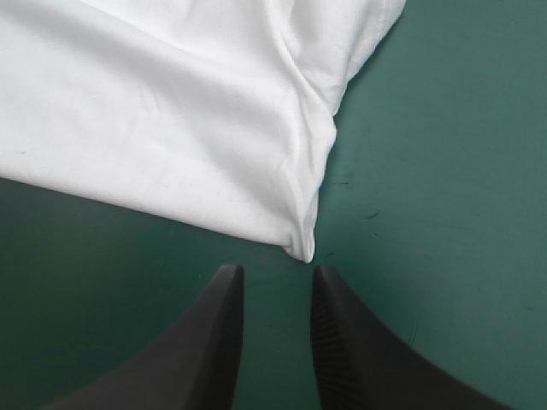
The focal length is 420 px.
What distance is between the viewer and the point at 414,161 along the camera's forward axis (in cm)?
22.9

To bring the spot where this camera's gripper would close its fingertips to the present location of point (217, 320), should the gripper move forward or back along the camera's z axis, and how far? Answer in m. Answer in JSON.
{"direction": "back", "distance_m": 0.035}

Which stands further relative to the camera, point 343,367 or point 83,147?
point 83,147

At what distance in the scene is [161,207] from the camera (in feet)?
0.81

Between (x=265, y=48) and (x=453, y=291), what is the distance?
164 millimetres

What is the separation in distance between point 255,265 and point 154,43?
0.15 meters

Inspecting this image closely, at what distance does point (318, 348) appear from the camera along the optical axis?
0.11 m

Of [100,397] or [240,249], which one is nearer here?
[100,397]

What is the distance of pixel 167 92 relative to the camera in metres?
0.26

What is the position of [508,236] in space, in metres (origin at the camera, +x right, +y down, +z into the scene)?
(0.120, 0.026, 0.216)

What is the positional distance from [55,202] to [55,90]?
7.0cm

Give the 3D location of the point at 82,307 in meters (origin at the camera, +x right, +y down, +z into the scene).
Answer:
(-0.112, 0.072, 0.252)

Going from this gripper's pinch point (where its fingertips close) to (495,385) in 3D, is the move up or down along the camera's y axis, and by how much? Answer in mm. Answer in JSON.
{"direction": "down", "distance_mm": 67}

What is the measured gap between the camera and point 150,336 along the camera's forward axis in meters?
0.24

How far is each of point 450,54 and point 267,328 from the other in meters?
0.18

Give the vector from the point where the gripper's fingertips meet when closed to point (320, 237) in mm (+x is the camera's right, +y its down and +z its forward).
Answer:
(25, -3, 110)

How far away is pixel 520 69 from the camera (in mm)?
226

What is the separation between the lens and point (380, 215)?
8.99 inches

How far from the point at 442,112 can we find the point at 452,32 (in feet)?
0.15

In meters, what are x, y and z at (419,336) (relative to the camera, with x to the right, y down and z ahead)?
(0.075, 0.078, 0.218)

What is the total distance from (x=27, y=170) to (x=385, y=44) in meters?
0.23

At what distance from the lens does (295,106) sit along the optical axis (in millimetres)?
227

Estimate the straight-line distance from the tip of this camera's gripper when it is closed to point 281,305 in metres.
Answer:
0.12

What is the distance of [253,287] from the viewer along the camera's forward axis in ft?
0.77
